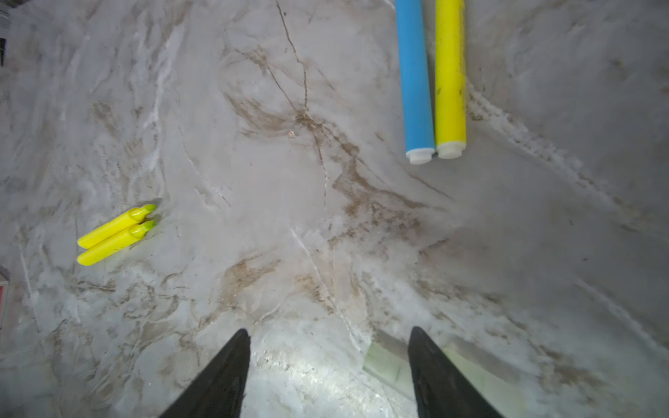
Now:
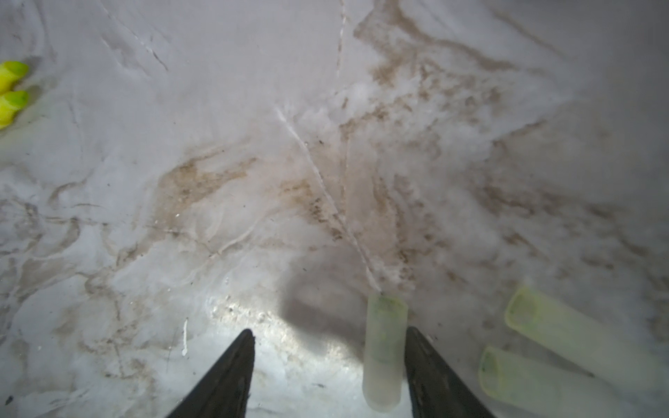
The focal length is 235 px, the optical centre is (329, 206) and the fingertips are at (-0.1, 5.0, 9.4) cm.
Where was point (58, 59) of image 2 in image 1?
[171, 199]
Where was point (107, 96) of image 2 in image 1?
[196, 221]
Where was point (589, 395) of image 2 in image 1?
out of view
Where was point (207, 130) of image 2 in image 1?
[252, 242]
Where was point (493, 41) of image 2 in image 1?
[411, 191]
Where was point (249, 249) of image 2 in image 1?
[277, 318]
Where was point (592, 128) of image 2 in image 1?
[477, 244]
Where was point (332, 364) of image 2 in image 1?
[333, 403]
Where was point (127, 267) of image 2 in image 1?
[204, 329]
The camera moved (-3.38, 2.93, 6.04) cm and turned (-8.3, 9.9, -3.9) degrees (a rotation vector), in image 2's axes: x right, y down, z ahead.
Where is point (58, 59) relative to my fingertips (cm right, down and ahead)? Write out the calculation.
Match in image 1: (171, 199)
Lens distortion: small, but non-square pixels can throw off triangulation
Depth ≈ 13.2 cm
Right of the camera ≈ -15.3 cm
Down from the camera ≈ -7.8 cm
From the fingertips = (right, down, depth) - fingertips = (-15.3, -7.8, 13.2) - (-0.1, 5.0, 9.4) = (-15.2, -12.8, 3.8) cm
Would closing now pinch that exact spot? no
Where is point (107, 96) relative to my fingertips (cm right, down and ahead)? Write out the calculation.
Match in image 1: (196, 221)
Lens distortion: small, but non-square pixels can throw off triangulation
Depth ≈ 12.6 cm
Right of the camera ≈ -11.9 cm
Down from the camera ≈ -5.6 cm
From the fingertips = (right, down, depth) - fingertips = (-11.9, -5.6, 12.6) - (-0.1, 5.0, 9.4) = (-11.8, -10.6, 3.2) cm
Would closing now pinch that exact spot? no
